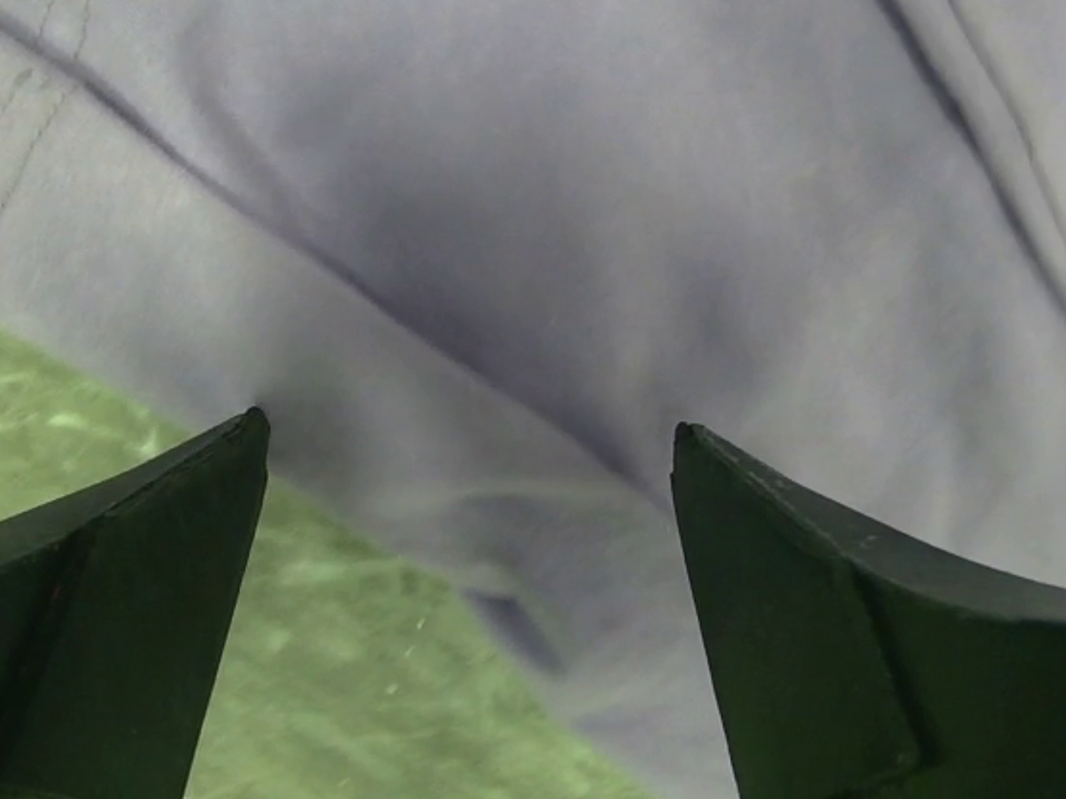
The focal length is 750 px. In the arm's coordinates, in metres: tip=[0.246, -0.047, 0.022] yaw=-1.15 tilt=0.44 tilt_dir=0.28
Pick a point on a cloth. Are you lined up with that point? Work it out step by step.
Cloth: pixel (507, 179)
Where the gripper would land: (466, 403)
Gap right in the image: about 0.008 m
Gap up in the image: about 0.048 m
Image right, in the arm's axes = (cos(yaw), sin(yaw)) = (cos(-1.15), sin(-1.15)) = (0.408, -0.913)
Image up, in the arm's axes = (-sin(yaw), cos(yaw)) = (0.913, 0.408)
Move = gap right * image right + gap up * image up = 0.008 * (0.408, -0.913) + 0.048 * (0.913, 0.408) = (0.047, 0.012) m
Goal = tip + move = (0.246, -0.047) + (0.047, 0.012) = (0.293, -0.035) m
Length of the move = sqrt(0.047^2 + 0.012^2) = 0.049 m
Lined up (within 0.02 m)? 0.049 >= 0.02, so no
